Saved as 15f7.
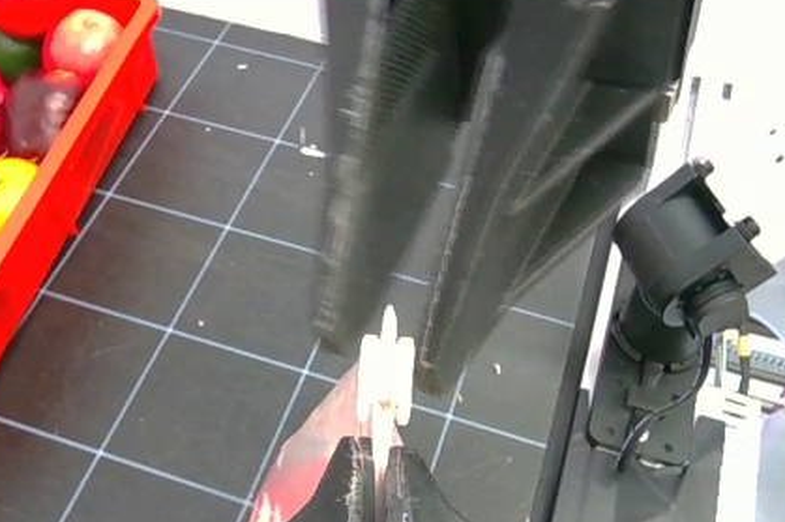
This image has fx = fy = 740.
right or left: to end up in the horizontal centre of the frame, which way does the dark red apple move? Right.
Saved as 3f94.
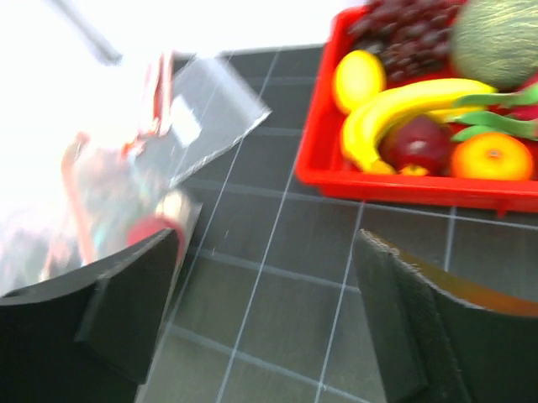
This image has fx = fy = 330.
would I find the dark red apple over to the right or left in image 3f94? Right.
